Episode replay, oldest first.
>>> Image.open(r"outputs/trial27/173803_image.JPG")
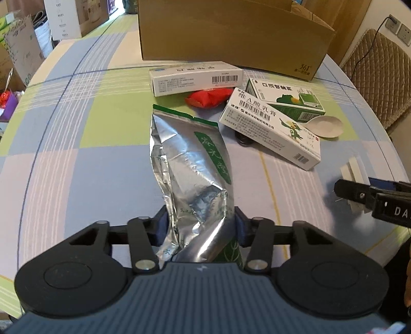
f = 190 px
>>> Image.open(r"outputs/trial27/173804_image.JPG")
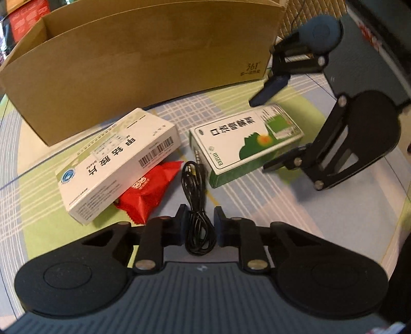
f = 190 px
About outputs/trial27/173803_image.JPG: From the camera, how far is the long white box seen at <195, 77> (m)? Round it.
Close to 0.22 meters.
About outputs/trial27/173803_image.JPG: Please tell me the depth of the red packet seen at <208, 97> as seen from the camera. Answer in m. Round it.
Approximately 0.22 meters.
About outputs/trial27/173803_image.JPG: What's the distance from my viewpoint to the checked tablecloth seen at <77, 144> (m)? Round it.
About 0.20 meters from the camera.
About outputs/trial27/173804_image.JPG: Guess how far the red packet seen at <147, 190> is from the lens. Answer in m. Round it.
0.15 meters from the camera.
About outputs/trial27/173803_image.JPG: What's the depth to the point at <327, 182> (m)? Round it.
The camera is 0.21 meters from the point at <327, 182>.
